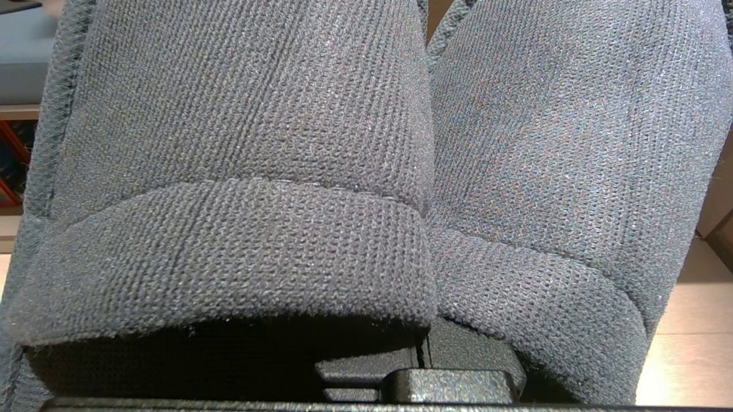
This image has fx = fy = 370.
Is the surface at <613, 56> nearer to the camera than the surface at <696, 305>, or the other way round?

The surface at <613, 56>

Depth to the surface at <710, 356>, please. Say it as you would aloud.

Seventy-six centimetres

Guess how far the surface at <714, 226> is from the lens. Say it as you would aloud.

Ninety centimetres

Under 100 centimetres from the camera, the surface at <25, 44>? Write 1 for yes and 0 for no.

1

